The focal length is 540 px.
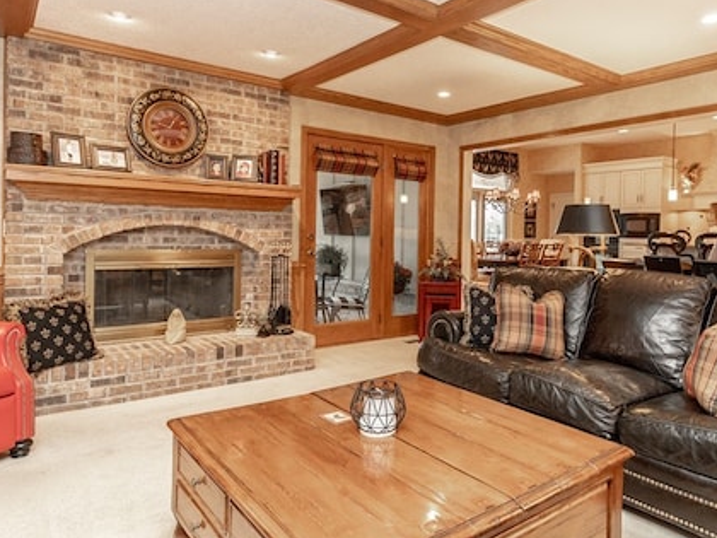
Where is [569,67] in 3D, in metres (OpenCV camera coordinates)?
(1.64, -1.57, 4.05)

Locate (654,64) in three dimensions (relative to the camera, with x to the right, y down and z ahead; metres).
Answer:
(2.30, -1.59, 4.00)

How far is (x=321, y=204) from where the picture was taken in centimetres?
552

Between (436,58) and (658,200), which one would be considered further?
(658,200)

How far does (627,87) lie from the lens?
4.43 metres

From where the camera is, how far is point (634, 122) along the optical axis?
449cm

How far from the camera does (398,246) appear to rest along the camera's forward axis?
616 cm

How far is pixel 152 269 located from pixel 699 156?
7552 mm

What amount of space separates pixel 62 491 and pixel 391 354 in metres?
3.24

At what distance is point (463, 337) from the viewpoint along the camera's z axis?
346 cm

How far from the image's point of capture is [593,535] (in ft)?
5.47

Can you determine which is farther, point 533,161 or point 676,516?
point 533,161

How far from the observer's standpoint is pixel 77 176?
151 inches

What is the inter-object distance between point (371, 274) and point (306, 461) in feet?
14.2

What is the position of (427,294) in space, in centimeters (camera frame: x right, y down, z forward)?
(75, 27, 579)

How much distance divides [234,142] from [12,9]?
6.08ft

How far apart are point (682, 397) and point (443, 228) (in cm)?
411

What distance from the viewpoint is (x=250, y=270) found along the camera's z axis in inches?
197

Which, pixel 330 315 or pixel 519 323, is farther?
pixel 330 315

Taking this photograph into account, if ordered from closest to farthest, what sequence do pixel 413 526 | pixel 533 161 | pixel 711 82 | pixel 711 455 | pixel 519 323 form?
pixel 413 526 → pixel 711 455 → pixel 519 323 → pixel 711 82 → pixel 533 161

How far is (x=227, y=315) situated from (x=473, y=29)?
314cm

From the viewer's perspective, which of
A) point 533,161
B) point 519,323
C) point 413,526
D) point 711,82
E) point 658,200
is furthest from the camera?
point 533,161

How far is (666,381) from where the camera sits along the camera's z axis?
2680 millimetres
